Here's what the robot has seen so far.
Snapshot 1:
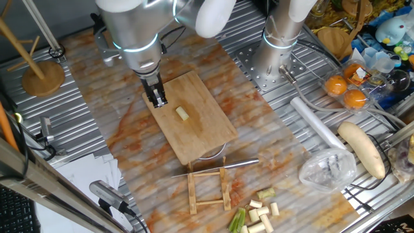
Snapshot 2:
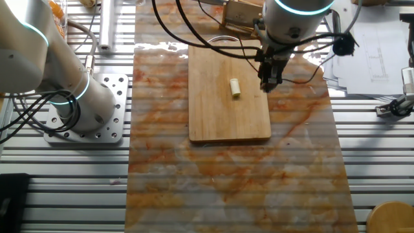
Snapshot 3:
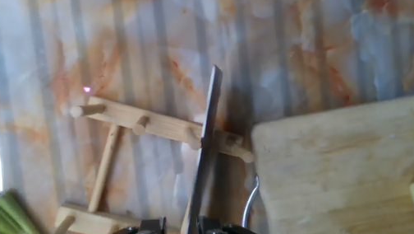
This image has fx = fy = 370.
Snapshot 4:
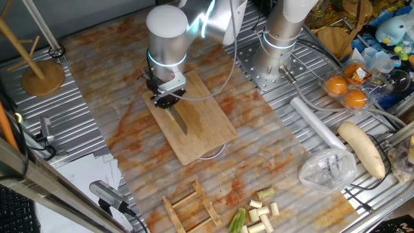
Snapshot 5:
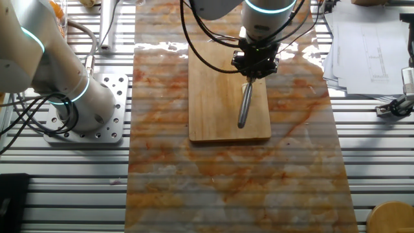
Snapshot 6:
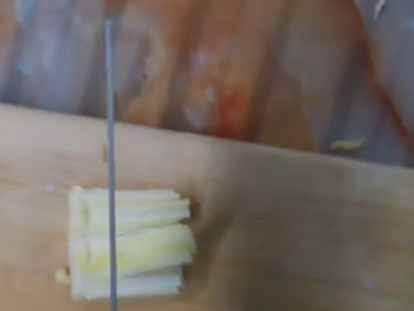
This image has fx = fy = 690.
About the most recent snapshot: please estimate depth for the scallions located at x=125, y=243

Relative to the camera, the scallions located at x=125, y=243 sits at a depth of 32.0 cm.

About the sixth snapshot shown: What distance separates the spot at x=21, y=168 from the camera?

Looking through the camera, the spot at x=21, y=168 is about 31.8 cm away.

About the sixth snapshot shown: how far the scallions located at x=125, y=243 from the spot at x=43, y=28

From the scallions located at x=125, y=243 to the spot at x=43, y=28 it is 11.1 cm.

